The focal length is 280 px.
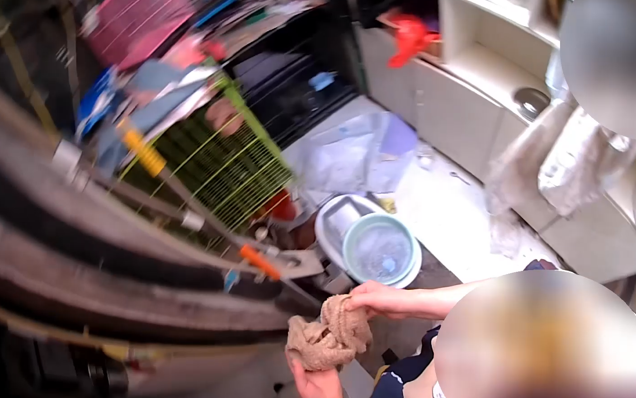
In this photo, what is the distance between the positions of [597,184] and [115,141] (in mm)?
1434

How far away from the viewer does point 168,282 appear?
515mm

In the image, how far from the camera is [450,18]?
0.816 meters

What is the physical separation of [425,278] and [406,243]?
20.4 cm

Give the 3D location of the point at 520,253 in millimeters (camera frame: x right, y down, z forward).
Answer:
(1066, 309, 1182)

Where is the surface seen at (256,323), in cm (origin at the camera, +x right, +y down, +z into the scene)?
(-22.0, 41.8, 86.1)

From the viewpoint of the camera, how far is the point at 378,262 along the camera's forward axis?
1320 mm

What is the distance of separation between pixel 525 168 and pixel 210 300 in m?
1.132

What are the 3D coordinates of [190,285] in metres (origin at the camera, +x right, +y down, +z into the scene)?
(-0.302, 0.199, 0.578)

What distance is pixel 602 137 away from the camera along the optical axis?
43.3 centimetres

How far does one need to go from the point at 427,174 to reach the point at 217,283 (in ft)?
4.283

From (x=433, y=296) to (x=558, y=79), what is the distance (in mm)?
714

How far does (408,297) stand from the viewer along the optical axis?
16.56 inches

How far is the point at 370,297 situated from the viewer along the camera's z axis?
44.5 cm

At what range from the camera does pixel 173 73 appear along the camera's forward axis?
2.023 ft

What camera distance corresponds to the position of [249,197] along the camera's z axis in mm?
948

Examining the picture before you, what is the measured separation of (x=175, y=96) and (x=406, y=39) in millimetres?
878

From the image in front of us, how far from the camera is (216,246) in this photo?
0.885m
